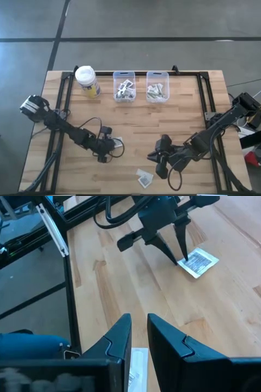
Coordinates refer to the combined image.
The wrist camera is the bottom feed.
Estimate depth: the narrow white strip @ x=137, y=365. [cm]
Roughly 29.0 cm
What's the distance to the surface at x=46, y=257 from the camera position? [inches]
Roughly 78.8 in
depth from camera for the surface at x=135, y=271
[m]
Roughly 0.382 m
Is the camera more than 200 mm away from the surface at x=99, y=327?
Yes
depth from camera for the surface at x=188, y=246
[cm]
Roughly 36.6 cm
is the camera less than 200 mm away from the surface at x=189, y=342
Yes
